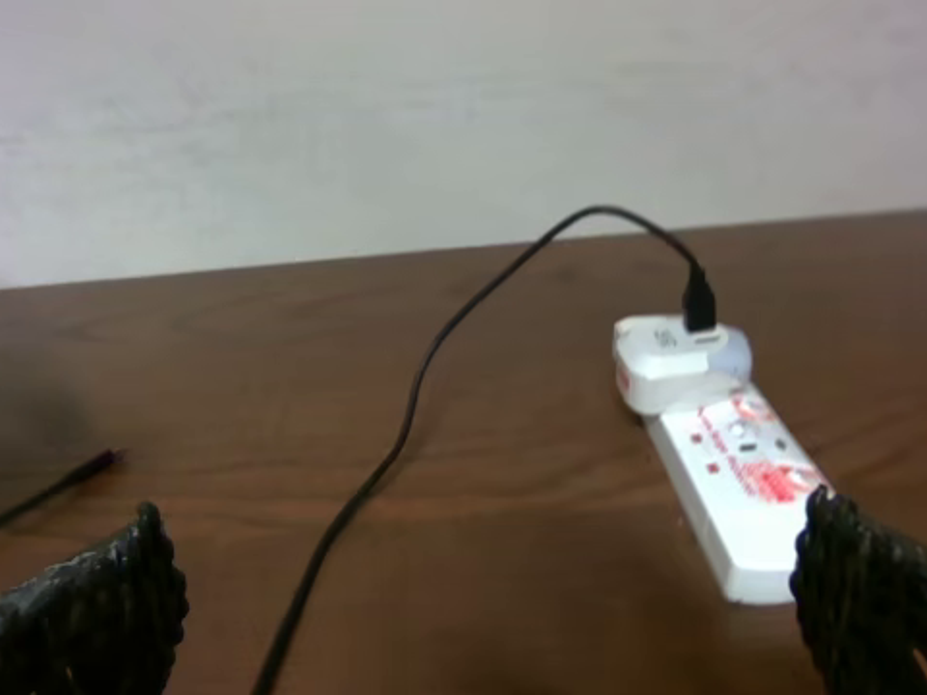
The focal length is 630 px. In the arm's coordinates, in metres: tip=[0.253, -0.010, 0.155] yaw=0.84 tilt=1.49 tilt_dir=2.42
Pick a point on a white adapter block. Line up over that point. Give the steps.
White adapter block: pixel (744, 475)
Going straight down, the gripper lands: below the picture
Gap right in the picture ~ 0.114 m
Gap up in the picture ~ 0.163 m
Picture right, in the arm's axes = (cos(yaw), sin(yaw)) = (cos(0.84), sin(0.84)) = (0.667, 0.745)
Picture up, in the arm's axes = (-sin(yaw), cos(yaw)) = (-0.745, 0.667)
Move = gap right * picture right + gap up * picture up = 0.114 * (0.667, 0.745) + 0.163 * (-0.745, 0.667) = (-0.045, 0.194) m
Goal = tip + move = (0.253, -0.010) + (-0.045, 0.194) = (0.208, 0.184) m
Length of the move = sqrt((-0.045)**2 + 0.194**2) = 0.199 m
Lined up before moving (within 0.02 m)? 0.199 >= 0.02, so no
